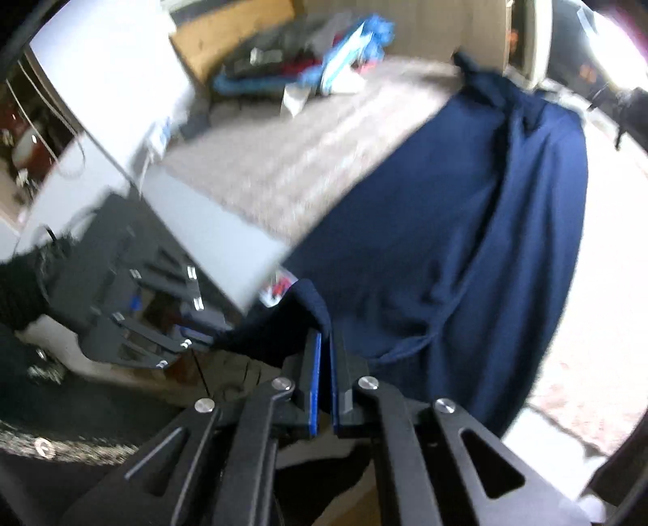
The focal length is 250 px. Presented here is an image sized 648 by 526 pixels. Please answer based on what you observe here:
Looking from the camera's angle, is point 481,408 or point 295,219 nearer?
point 481,408

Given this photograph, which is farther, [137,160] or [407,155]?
[137,160]

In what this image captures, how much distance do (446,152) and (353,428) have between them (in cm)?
27.9

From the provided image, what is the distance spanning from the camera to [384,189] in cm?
23.0

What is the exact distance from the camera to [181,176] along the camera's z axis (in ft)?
1.19

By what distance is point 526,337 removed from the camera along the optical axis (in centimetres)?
13.8

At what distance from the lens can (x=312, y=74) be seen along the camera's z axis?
0.30 meters

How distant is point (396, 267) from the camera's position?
0.631ft

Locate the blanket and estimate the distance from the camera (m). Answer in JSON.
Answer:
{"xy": [292, 161], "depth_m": 0.291}

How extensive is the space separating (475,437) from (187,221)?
1.168 ft

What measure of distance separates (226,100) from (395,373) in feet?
2.14

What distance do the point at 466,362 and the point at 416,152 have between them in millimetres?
221

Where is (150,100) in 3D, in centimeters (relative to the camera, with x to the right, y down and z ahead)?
(-39.8, -39.5, 36.6)

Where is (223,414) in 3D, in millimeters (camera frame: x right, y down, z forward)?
(-32, 47, 66)

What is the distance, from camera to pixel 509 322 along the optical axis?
0.15 m

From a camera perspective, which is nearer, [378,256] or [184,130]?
[378,256]

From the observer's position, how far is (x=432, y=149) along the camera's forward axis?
24.0cm

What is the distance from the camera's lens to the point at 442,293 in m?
0.17

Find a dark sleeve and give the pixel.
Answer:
(20, 291)
